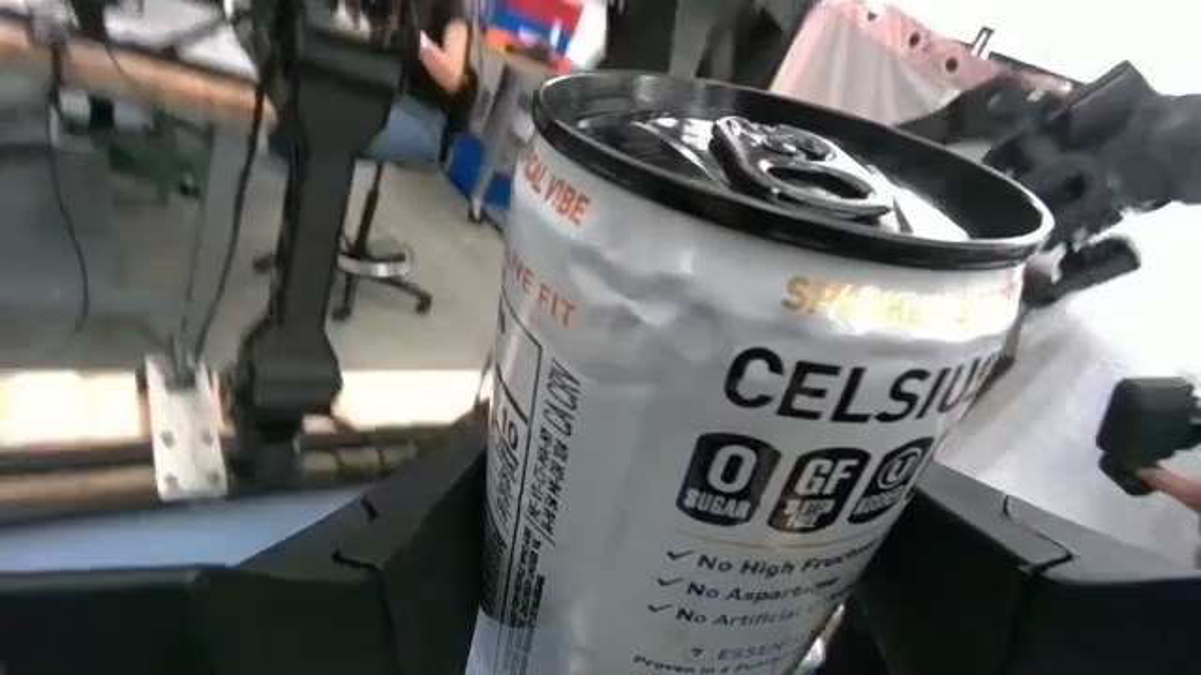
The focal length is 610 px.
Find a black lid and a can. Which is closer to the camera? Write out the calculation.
Black lid: at (807, 177), depth ≈ 7.4 cm
Can: at (764, 254), depth ≈ 5.2 cm
Depths: 5.2 < 7.4
Closer to the camera: can
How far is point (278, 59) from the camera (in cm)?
42.5
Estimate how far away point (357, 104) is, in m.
0.457
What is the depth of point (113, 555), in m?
0.480
